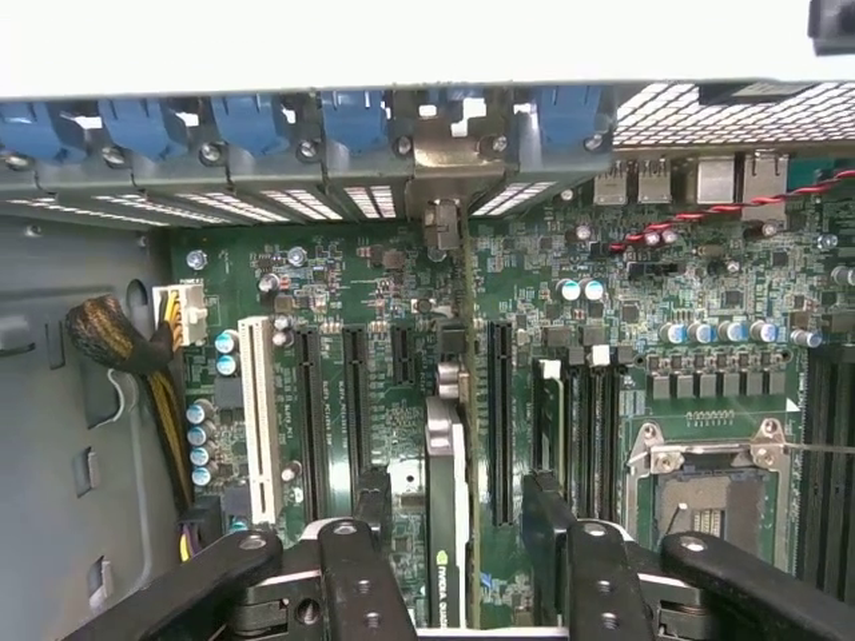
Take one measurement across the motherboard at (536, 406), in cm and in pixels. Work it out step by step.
True span: about 27.1 cm
Edges: (191, 441), (807, 379)
Span in the image = sqrt((807 - 191)^2 + (441 - 379)^2) = 619 px
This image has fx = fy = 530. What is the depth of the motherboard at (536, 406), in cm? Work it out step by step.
Distance from the camera = focal length * true span / span in the image = 530 * 27.1 / 619 = 23.2 cm
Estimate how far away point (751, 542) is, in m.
0.240
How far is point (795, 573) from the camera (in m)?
0.244
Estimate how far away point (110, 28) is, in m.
0.068
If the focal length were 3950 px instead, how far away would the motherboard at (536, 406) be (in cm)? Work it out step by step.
Distance from the camera = focal length * true span / span in the image = 3950 * 27.1 / 619 = 172.9 cm
